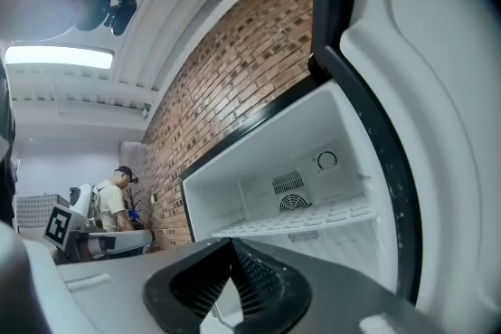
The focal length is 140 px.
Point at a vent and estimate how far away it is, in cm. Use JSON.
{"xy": [288, 182], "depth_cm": 36.8}
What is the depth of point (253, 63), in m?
0.586
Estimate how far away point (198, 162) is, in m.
0.305
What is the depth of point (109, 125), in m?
1.506
